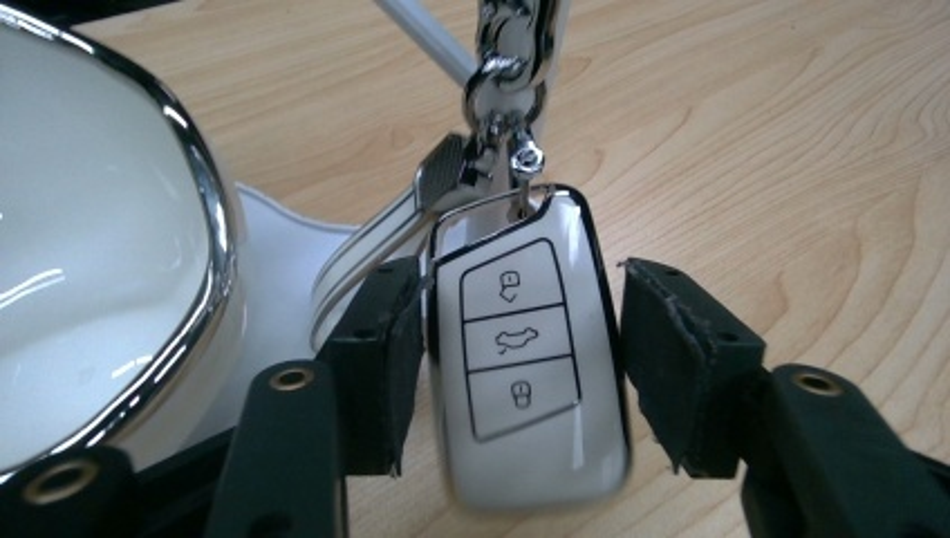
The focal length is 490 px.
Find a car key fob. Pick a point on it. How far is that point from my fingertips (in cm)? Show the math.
Where the fingertips would meet: at (519, 297), depth ~ 11.2 cm
Car key fob: at (523, 326), depth ~ 9.4 cm
Ahead = object depth - fingertip depth = 9.4 - 11.2 = -1.8 cm
Right of the fingertips ~ -0.1 cm
Down from the fingertips ~ 0.5 cm
Straight-line distance = sqrt(ahead**2 + right**2 + down**2) = sqrt((-1.8)**2 + (-0.1)**2 + 0.5**2) = 1.9 cm
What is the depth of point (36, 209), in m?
0.144
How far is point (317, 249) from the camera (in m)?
0.185
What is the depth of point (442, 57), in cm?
12.6
